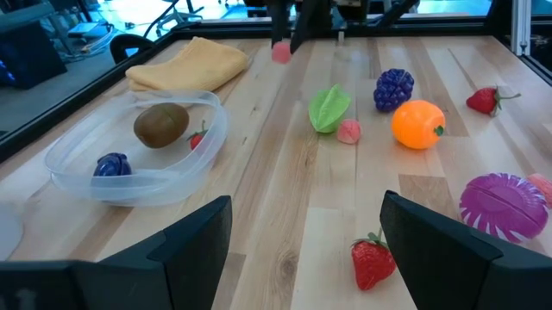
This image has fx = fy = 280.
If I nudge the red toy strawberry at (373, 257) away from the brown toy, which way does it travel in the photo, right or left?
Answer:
right
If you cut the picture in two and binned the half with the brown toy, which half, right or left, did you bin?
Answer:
left
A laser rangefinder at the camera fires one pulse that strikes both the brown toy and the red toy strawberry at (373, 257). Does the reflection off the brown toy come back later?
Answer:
yes
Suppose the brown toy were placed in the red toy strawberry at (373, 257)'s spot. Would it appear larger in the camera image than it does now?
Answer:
yes
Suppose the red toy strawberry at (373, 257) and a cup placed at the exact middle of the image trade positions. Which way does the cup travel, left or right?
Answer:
right
